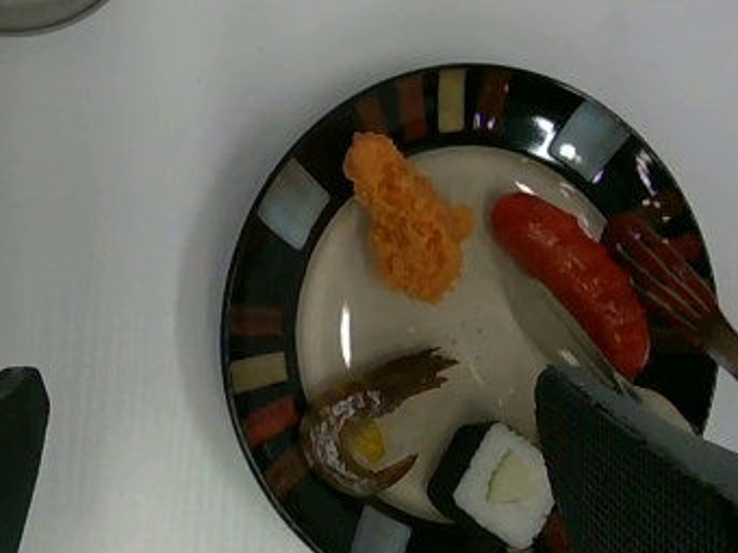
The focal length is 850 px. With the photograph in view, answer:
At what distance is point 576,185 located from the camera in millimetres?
381

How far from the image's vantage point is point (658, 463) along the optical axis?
0.339ft

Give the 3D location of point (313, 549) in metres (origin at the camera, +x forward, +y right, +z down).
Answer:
(0.323, -0.021, 0.104)

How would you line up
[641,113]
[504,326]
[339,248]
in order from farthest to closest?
1. [641,113]
2. [504,326]
3. [339,248]

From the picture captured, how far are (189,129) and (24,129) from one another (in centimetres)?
6.4

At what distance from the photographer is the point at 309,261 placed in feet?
1.107

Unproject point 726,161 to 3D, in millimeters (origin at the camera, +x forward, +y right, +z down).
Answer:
(427, 171, -55)

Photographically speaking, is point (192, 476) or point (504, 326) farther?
point (504, 326)

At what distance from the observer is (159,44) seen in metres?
0.333

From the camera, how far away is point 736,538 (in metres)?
0.086

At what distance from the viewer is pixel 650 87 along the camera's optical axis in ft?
1.352

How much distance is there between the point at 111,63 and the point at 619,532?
0.276 metres

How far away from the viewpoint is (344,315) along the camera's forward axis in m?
0.346

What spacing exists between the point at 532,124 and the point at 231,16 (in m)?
0.135

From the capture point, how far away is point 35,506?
31.2 cm

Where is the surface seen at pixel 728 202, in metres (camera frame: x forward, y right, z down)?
(0.427, 0.172, -0.035)

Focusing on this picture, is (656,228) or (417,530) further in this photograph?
(656,228)

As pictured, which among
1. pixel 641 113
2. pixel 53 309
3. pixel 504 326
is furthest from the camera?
pixel 641 113

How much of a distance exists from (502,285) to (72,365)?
18.3cm

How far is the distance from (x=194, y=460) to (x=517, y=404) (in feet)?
0.462

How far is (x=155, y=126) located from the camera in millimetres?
331

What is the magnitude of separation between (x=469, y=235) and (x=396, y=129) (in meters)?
0.052
